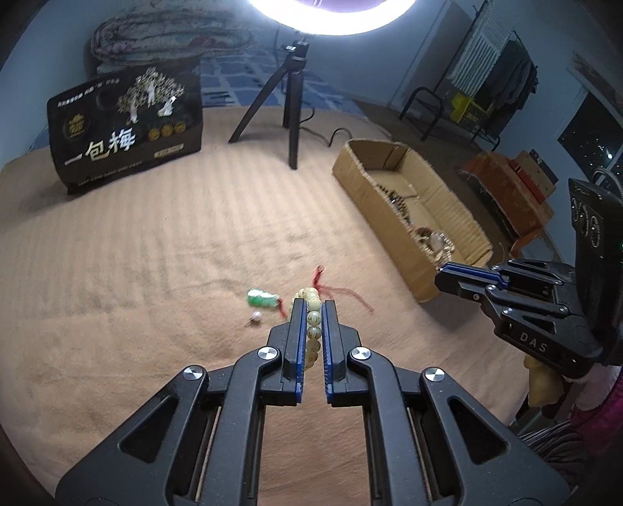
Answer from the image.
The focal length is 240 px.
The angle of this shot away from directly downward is 38°.
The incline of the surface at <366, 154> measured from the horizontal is 83°.
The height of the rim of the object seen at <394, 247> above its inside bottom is 6 cm.
